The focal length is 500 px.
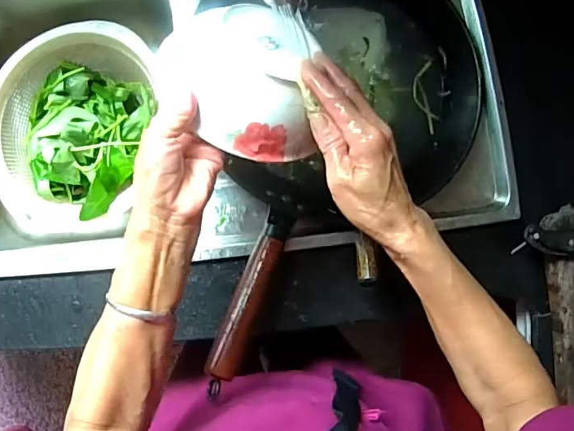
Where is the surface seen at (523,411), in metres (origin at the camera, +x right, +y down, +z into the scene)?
(0.192, 0.159, 0.349)

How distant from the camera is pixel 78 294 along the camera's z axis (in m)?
0.535

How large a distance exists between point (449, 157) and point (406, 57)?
15.1 centimetres

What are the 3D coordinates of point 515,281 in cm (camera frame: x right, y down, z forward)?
(28.6, 8.4, 57.6)

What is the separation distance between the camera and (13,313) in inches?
20.70

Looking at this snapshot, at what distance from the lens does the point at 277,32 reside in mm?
407

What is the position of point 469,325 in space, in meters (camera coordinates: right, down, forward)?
(0.145, 0.087, 0.369)

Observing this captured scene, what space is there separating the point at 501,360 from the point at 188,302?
0.337m

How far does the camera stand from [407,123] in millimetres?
627

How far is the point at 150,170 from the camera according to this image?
352 mm

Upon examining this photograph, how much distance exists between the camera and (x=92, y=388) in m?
0.354

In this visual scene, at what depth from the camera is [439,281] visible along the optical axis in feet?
1.201

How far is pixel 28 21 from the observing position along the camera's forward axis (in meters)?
0.605

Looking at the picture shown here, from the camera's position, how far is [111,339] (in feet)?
1.170
